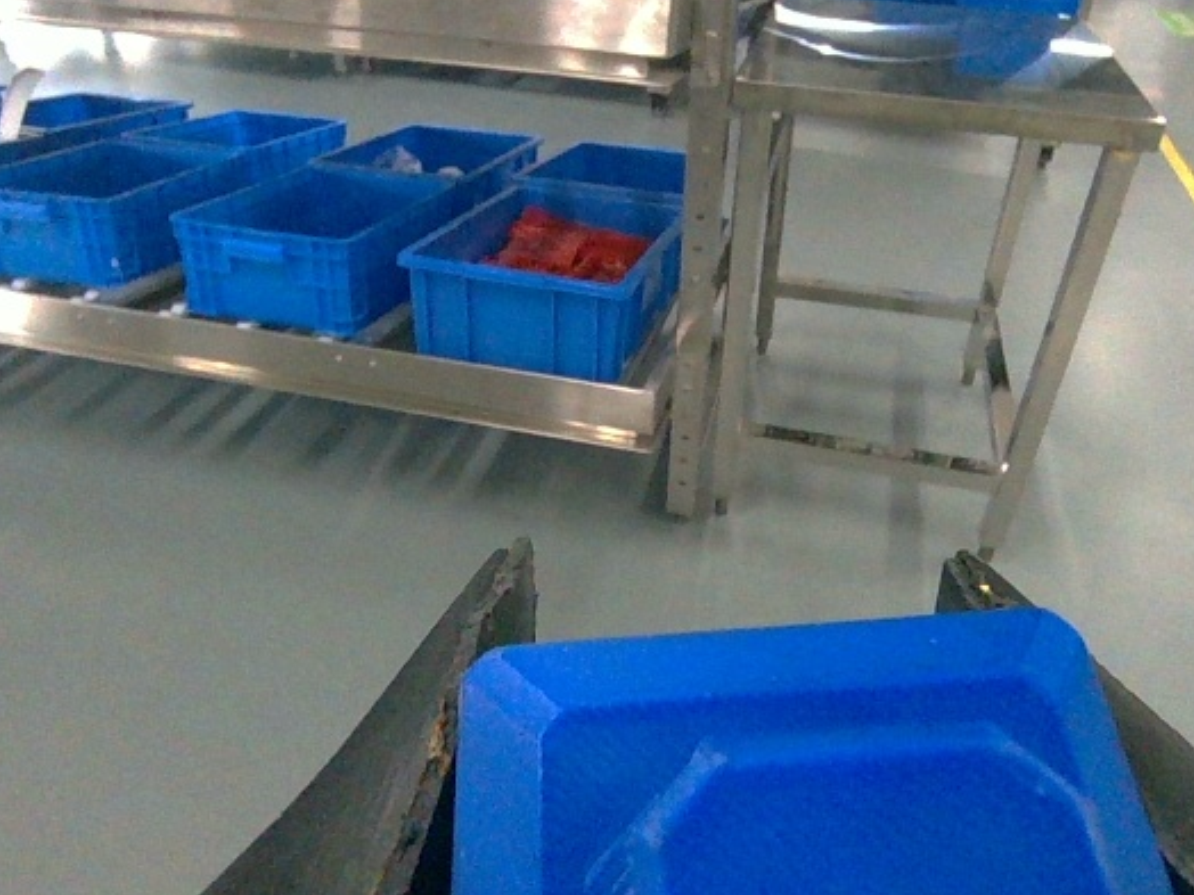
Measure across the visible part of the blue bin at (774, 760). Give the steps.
True size ≈ 4.6 cm
Edges: (461, 760), (1124, 760)
Size in the image = 1124 - 461 = 663 px
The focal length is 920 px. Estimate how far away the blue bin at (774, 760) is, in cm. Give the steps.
Distance from the camera = focal length * true size / size in the image = 920 * 4.6 / 663 = 6.4 cm
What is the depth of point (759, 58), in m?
1.32
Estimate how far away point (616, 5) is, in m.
1.04
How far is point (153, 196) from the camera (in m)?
1.61
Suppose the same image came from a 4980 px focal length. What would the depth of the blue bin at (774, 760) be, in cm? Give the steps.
Distance from the camera = focal length * true size / size in the image = 4980 * 4.6 / 663 = 34.6 cm
